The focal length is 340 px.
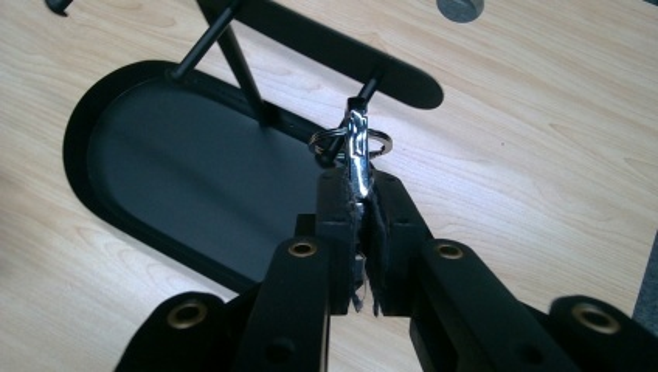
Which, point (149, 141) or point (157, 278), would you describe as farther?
point (149, 141)

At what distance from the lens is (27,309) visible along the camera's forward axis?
11.53 inches

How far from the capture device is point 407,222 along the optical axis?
0.079m

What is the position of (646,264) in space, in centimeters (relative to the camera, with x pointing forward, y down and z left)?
(29.8, 7.0, -28.2)

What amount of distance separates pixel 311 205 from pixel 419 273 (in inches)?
9.28

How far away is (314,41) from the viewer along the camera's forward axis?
128mm

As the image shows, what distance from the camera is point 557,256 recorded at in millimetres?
299

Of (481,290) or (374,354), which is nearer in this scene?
(481,290)

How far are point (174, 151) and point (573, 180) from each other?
0.374 m

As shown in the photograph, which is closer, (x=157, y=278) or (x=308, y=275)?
(x=308, y=275)

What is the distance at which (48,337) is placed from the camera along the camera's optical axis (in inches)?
11.35

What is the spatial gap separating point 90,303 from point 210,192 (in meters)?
0.140

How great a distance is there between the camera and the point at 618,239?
30.1 centimetres

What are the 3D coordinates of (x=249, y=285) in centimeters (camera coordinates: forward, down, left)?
(29.2, 8.7, 6.9)

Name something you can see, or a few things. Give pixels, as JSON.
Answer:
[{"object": "split ring", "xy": [388, 141]}]

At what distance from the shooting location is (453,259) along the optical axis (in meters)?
0.071

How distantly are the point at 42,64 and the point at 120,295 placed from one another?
0.247m

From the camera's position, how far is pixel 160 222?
305 mm
